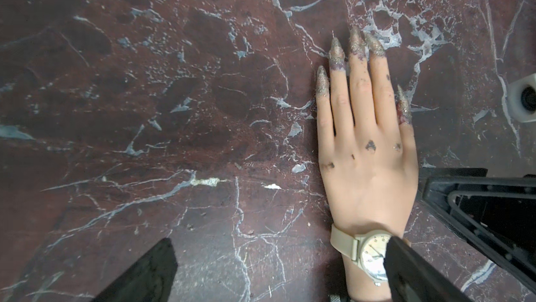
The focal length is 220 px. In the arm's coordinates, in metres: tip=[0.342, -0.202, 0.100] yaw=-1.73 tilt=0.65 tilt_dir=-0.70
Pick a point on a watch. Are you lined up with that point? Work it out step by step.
Watch: pixel (364, 248)
Where the gripper would land, going straight down: (240, 199)
Gap right in the image ≈ 0.086 m
Gap up in the image ≈ -0.033 m
Image right, in the arm's axes = (cos(yaw), sin(yaw)) = (cos(-1.73), sin(-1.73)) = (-0.159, -0.987)
Image up, in the arm's axes = (-sin(yaw), cos(yaw)) = (0.987, -0.159)
Move = gap right · image right + gap up · image up = 0.086 · (-0.159, -0.987) + (-0.033) · (0.987, -0.159) = (-0.046, -0.080) m
Goal = tip + move = (0.342, -0.202) + (-0.046, -0.080) = (0.296, -0.282) m
Length of the move = √((-0.046)² + (-0.080)²) = 0.092 m
Lined up (within 0.02 m)? 0.092 ≥ 0.02, so no
